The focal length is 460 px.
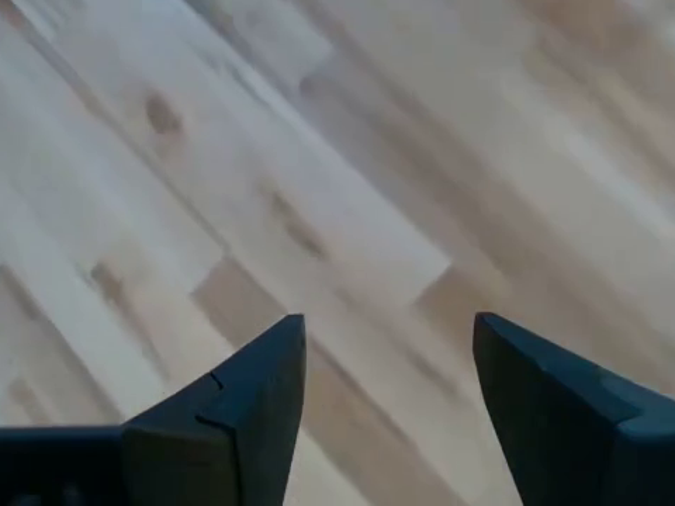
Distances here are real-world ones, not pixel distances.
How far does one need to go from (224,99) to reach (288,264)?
116 mm

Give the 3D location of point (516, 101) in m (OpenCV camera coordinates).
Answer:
(0.101, -0.085, 0.252)

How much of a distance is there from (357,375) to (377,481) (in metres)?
0.061

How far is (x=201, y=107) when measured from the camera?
30.0cm

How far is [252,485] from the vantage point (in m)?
0.067

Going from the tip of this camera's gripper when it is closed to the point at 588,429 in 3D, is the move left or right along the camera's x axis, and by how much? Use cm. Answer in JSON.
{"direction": "right", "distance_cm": 2.0}

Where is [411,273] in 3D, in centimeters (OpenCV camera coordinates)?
(4.3, 1.2, 26.2)

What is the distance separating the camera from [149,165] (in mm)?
307

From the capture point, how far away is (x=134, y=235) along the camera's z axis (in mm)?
307

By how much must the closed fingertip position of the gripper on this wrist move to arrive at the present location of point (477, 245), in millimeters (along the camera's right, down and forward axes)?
(64, -23, 145)

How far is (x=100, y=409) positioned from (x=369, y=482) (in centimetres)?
18.4

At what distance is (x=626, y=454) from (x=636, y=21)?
26.9cm

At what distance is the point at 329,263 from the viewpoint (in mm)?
274

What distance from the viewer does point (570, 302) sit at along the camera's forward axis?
240 mm

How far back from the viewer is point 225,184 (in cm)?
29.3

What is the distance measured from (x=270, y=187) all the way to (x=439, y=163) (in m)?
0.104

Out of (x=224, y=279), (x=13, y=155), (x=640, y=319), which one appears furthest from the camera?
(x=13, y=155)

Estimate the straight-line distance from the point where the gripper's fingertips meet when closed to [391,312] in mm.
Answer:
156

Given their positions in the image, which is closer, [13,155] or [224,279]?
[224,279]

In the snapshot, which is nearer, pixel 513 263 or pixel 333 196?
pixel 513 263

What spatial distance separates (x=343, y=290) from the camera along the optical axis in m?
0.271

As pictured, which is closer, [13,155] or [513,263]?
[513,263]

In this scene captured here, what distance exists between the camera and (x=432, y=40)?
26.5 cm

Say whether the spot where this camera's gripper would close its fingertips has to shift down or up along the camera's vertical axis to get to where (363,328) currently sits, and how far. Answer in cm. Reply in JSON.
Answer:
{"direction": "down", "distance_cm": 2.5}

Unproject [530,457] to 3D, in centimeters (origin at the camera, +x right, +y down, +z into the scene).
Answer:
(3.4, 3.6, 7.9)

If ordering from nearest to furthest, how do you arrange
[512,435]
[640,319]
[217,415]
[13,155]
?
[217,415] < [512,435] < [640,319] < [13,155]
